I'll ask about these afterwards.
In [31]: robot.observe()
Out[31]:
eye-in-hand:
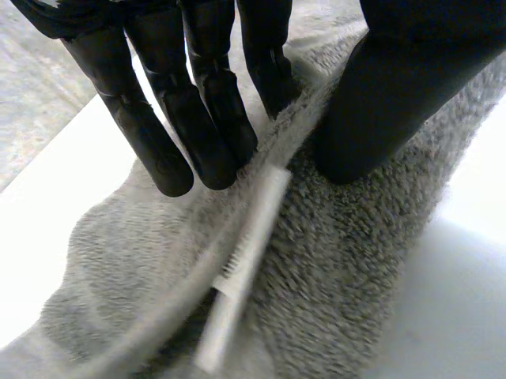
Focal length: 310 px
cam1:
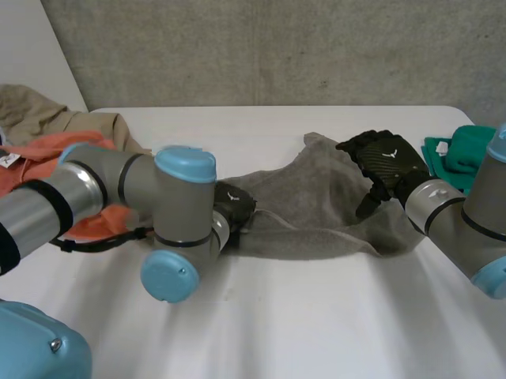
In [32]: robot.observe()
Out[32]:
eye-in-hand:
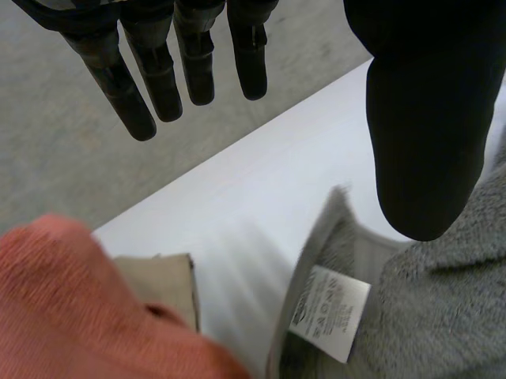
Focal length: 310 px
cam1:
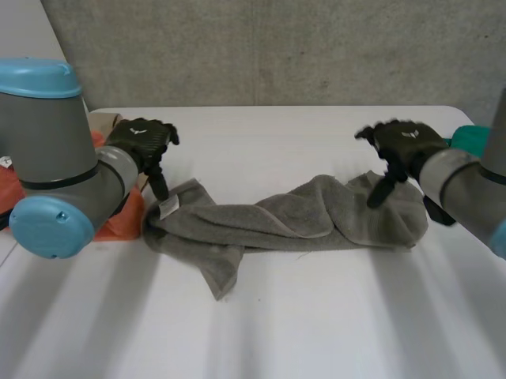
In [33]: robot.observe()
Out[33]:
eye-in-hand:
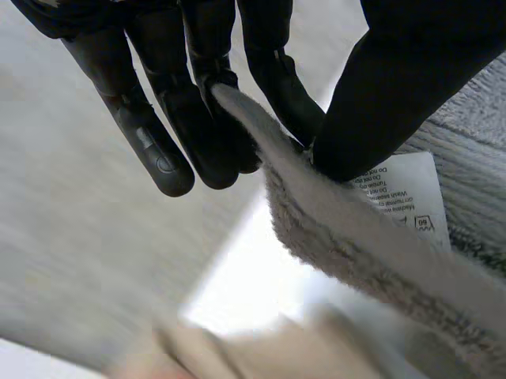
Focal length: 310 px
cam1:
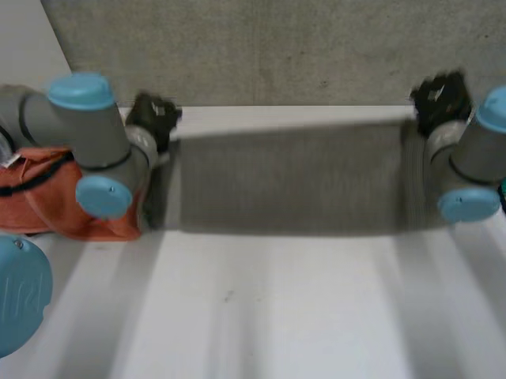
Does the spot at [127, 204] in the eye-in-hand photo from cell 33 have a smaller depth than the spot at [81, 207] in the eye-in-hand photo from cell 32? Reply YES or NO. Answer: YES.
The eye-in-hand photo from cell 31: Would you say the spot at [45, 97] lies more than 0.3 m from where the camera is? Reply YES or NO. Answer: YES.
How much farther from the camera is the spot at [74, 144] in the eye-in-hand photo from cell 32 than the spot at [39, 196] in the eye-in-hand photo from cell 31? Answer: 0.128 m.
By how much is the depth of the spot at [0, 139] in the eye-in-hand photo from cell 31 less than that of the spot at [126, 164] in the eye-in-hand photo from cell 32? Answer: 0.116 m.
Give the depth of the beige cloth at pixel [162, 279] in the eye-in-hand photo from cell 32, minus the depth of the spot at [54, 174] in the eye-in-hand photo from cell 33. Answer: -0.127 m.
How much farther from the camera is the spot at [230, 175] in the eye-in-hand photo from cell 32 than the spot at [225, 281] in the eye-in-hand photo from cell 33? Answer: 0.083 m.
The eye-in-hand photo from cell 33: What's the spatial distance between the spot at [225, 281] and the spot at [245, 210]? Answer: 0.130 m.
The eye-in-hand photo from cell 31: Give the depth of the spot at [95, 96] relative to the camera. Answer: 0.556 m.
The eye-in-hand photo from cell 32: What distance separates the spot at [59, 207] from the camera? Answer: 0.580 m.
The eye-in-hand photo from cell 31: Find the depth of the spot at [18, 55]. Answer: 0.475 m.
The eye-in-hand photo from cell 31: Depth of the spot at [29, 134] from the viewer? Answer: 0.505 m.
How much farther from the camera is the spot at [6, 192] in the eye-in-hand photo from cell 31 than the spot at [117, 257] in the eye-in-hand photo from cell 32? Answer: 0.111 m.
